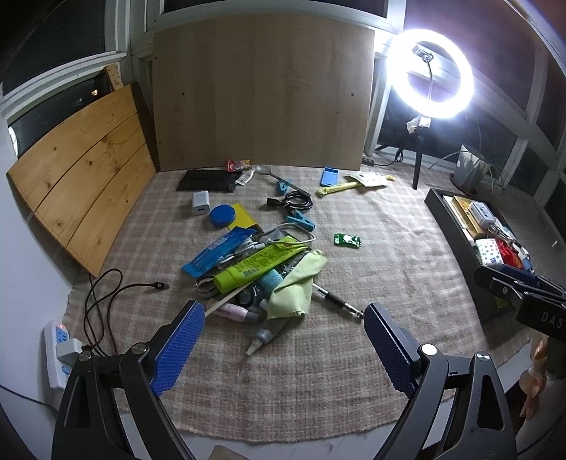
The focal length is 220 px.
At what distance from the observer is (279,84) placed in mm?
383

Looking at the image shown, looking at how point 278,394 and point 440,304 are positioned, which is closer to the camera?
point 278,394

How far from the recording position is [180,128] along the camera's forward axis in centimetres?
44.3

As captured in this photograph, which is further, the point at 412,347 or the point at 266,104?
the point at 266,104

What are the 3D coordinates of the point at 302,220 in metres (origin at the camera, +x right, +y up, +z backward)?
(0.035, 0.036, -0.398)

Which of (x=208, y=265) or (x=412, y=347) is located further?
(x=208, y=265)

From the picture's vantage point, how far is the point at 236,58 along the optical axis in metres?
0.335

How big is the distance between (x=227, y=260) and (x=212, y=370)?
0.163 meters

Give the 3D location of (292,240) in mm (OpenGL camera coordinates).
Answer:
(14, 0, -360)

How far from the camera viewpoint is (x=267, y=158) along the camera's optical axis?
1.722 feet

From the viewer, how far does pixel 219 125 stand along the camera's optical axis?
449mm

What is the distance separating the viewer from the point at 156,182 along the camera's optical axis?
19.36 inches

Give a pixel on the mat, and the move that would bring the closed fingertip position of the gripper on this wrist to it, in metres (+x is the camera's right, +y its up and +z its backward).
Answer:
[389, 248], offset (0.201, 0.019, -0.247)

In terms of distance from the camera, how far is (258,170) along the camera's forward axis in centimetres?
51.0

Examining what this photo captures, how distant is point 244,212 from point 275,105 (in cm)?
24.8

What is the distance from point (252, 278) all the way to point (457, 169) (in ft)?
2.550

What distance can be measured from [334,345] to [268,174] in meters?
0.399

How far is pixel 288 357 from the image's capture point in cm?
25.0
